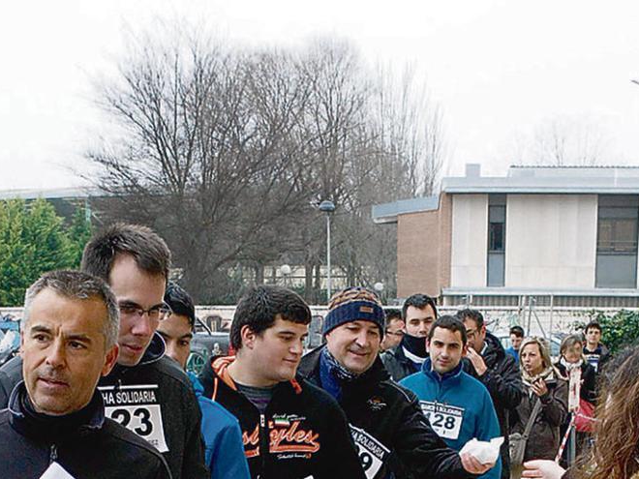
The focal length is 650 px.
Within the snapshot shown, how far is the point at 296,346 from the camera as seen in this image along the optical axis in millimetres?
2835

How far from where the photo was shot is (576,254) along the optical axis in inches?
1119

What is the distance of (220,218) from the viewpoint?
3347cm

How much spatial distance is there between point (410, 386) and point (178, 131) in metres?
30.3

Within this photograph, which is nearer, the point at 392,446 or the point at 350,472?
the point at 350,472

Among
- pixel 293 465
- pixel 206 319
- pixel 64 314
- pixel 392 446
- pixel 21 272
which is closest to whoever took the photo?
pixel 64 314

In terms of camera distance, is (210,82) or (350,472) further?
(210,82)

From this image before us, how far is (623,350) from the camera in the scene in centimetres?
214

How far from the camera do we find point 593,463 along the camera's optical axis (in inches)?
74.2

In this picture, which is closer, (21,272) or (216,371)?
(216,371)

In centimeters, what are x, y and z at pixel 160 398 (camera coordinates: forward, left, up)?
(221, 54, -54)

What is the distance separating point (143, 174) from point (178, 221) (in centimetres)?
289

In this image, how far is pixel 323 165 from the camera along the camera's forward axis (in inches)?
1482

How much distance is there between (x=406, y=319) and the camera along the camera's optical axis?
5392 millimetres

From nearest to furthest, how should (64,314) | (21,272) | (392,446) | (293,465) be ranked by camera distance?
1. (64,314)
2. (293,465)
3. (392,446)
4. (21,272)

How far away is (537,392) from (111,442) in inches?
214

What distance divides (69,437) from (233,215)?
106 feet

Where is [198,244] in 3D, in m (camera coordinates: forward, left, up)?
(32.90, 6.11, -0.24)

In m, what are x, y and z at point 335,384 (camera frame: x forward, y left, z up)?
(3.39, -0.08, -0.75)

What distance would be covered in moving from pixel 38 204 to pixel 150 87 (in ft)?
29.8

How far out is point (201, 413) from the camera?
234 centimetres

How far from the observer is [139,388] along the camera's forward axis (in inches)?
86.8

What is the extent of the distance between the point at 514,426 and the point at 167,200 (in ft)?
91.7
